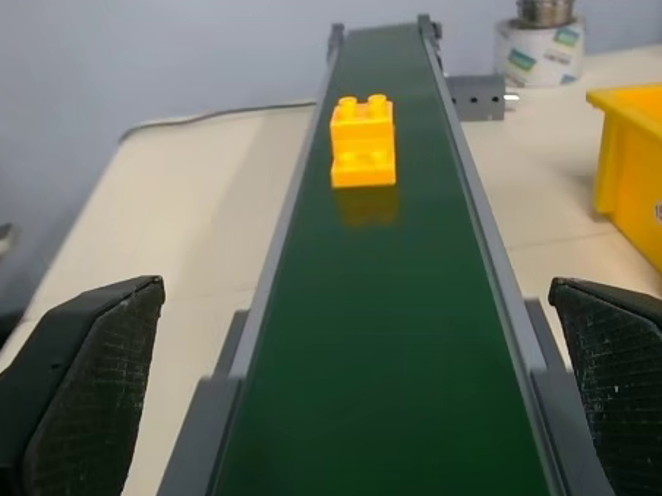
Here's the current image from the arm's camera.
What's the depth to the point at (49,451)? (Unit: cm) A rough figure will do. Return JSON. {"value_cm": 6}
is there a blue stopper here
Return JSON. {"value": false}
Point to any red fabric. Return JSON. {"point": null}
